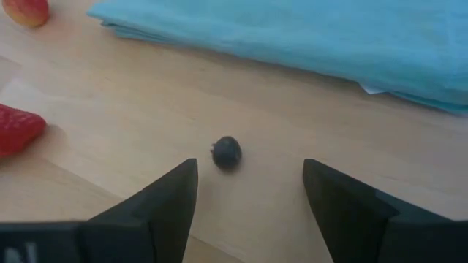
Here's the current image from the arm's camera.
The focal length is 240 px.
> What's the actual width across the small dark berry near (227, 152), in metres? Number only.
0.015
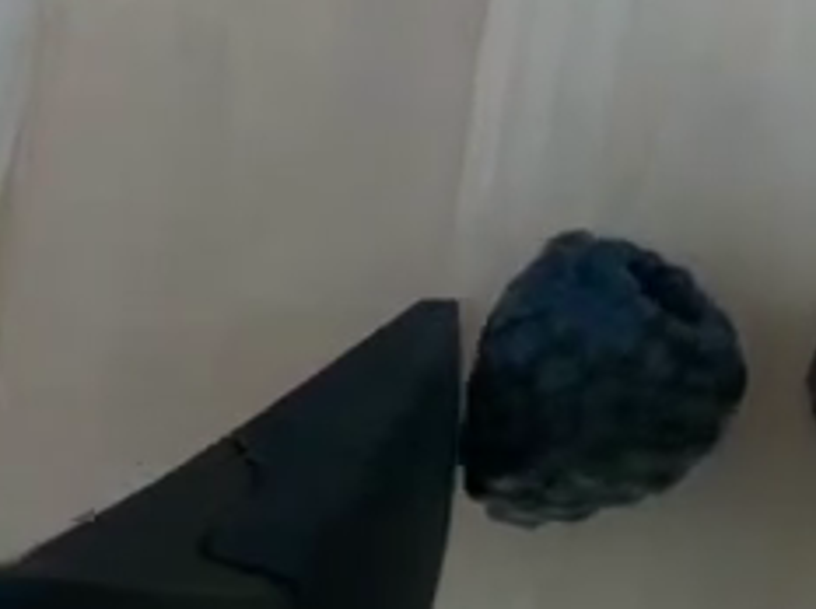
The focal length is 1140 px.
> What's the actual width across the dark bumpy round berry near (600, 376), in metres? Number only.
0.022
